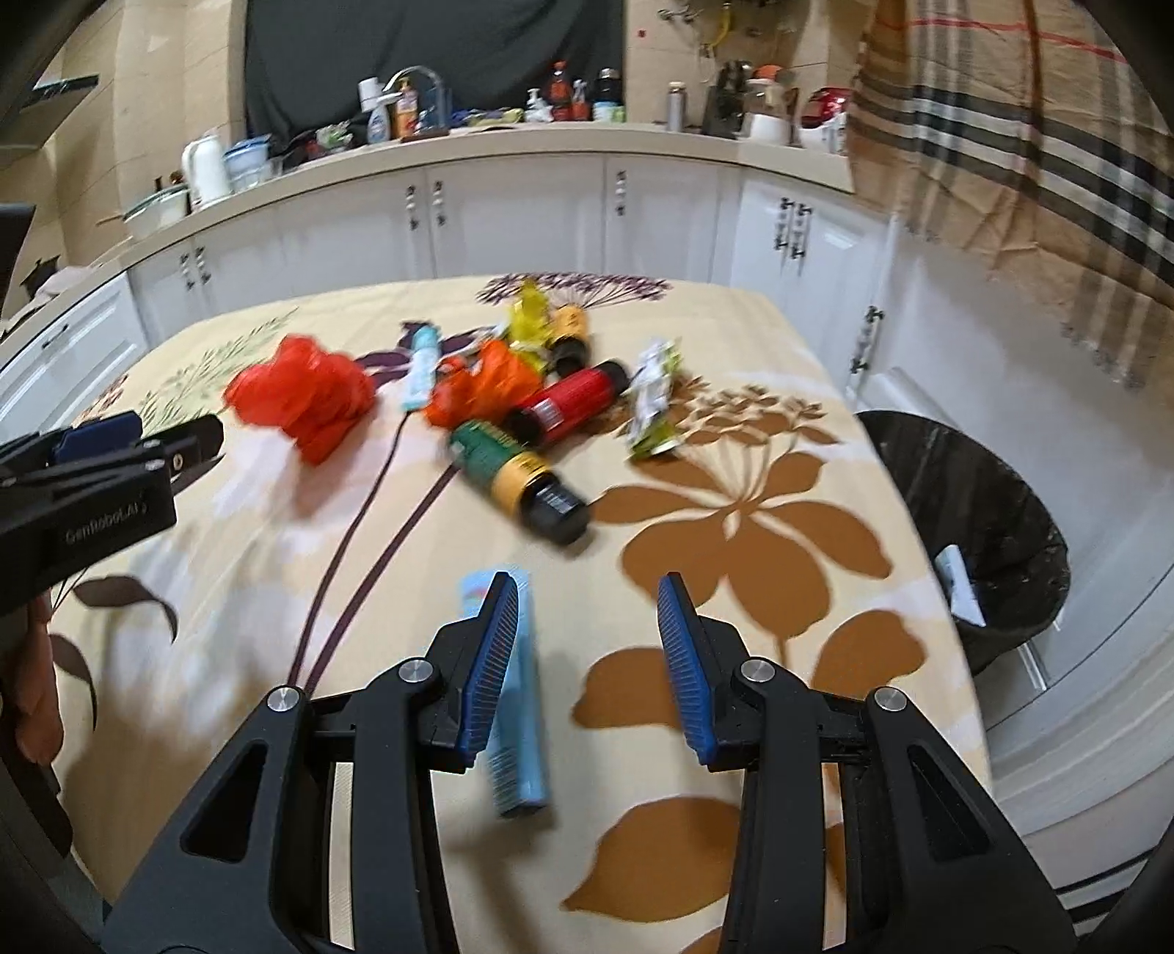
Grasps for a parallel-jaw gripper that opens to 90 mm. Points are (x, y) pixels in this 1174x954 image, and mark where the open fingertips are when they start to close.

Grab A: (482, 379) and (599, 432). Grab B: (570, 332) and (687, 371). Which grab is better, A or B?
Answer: A

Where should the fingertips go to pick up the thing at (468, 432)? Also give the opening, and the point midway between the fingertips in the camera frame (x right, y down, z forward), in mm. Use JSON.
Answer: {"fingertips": [[412, 437], [585, 441]], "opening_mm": 84, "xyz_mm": [-44, -16, 206]}

